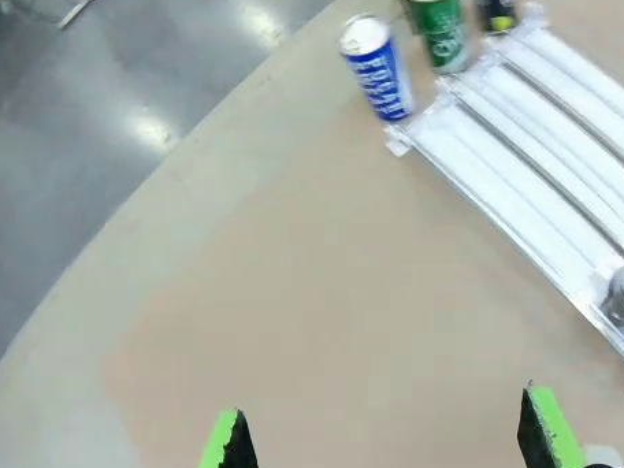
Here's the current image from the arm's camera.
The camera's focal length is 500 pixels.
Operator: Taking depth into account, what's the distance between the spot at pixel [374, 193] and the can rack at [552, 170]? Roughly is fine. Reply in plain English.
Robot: The vector from the spot at pixel [374, 193] to the can rack at [552, 170] has a length of 19 centimeters.
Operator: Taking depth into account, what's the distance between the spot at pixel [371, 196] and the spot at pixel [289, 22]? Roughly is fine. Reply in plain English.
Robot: The vector from the spot at pixel [371, 196] to the spot at pixel [289, 22] has a length of 159 centimeters.
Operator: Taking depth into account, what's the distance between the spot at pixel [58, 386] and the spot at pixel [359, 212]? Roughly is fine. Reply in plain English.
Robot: The vector from the spot at pixel [58, 386] to the spot at pixel [359, 212] has a length of 181 centimeters.
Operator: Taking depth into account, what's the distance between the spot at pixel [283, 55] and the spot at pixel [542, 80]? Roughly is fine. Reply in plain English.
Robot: The vector from the spot at pixel [283, 55] to the spot at pixel [542, 80] has a length of 149 centimeters.
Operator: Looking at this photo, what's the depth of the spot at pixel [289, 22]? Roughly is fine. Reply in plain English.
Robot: The spot at pixel [289, 22] sits 189 centimeters from the camera.
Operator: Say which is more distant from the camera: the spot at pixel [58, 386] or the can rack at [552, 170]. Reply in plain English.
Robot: Of the spot at pixel [58, 386] and the can rack at [552, 170], the more remote from the camera is the spot at pixel [58, 386].
